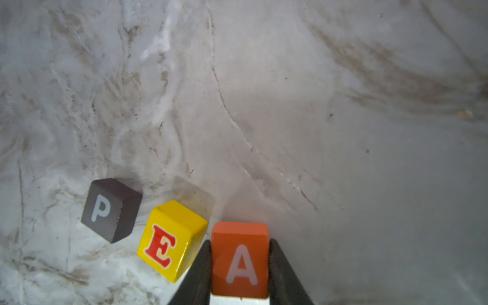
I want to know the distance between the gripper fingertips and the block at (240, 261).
1.1 centimetres
